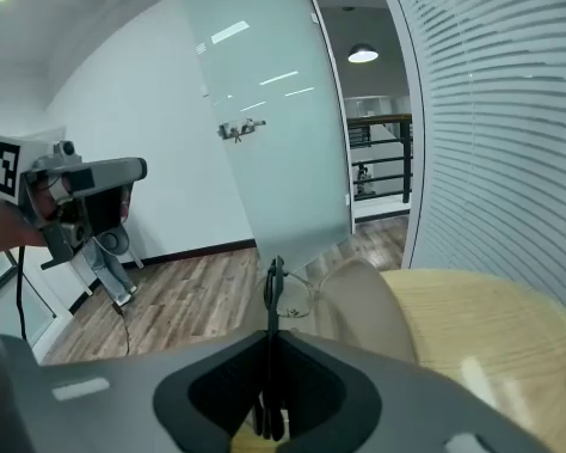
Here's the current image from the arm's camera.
### Could you tell me how far apart the point at [194, 115] and the point at [385, 167] really are? [cm]
About 179 cm

### Work out whether the point at [194, 115] or the point at [143, 270] is the more distant one.
The point at [143, 270]

### Could you check which is nearer to the camera, the point at [239, 159] or the point at [154, 139]?
The point at [239, 159]

### Please report the distance between the lens and the point at [385, 167]. [cm]
About 167 cm

### At what distance from the camera does the point at [239, 299] appear? [cm]
About 120 cm

### Estimate the camera's range to the point at [159, 118]. [cm]
About 124 cm

